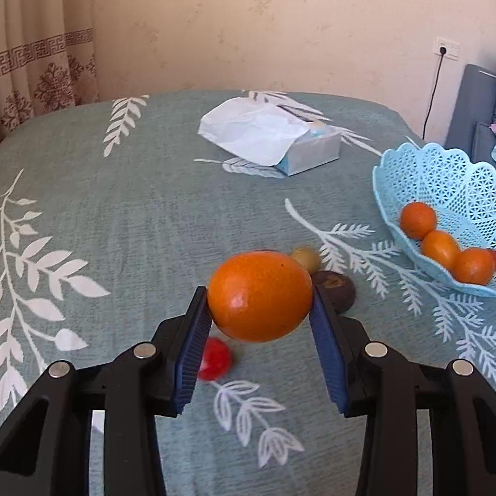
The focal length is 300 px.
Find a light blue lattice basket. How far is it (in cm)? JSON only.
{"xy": [479, 207], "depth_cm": 29.5}
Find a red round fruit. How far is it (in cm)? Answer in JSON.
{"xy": [216, 360], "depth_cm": 16.1}
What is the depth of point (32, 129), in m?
0.399
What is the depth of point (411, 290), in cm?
23.1
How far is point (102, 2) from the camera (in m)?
0.745
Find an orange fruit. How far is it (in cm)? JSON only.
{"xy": [259, 294], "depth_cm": 9.9}
